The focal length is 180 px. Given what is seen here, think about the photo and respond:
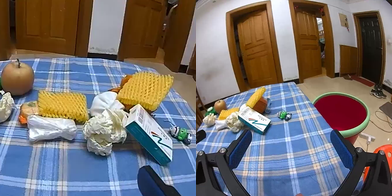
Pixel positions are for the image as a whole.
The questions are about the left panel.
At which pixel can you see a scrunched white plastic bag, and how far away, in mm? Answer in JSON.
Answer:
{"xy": [52, 129], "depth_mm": 238}

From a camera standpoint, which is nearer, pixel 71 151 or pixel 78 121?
pixel 71 151

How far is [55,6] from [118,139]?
6.519 ft

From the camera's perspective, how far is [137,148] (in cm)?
26.5

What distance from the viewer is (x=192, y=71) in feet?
7.93

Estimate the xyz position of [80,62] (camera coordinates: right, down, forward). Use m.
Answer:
(-0.048, -0.103, 0.503)

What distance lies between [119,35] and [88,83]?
1663mm

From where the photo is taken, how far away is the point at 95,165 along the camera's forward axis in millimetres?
225

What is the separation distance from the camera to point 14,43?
2.12 meters

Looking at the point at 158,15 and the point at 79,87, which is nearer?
the point at 79,87

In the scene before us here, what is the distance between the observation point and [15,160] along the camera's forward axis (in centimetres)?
20.2

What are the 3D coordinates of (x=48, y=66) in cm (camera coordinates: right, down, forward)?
(-12.9, -8.5, 45.4)

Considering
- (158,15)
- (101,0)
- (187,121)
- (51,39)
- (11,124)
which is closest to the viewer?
(11,124)

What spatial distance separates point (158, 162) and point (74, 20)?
6.372 ft

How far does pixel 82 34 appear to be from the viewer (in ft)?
5.99

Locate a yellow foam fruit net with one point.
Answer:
(62, 104)

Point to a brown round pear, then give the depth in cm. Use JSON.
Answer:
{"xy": [18, 80], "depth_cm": 29.9}

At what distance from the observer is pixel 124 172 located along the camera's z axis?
22.3cm

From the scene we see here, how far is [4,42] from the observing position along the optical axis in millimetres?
1654

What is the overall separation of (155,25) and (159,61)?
21.32 inches
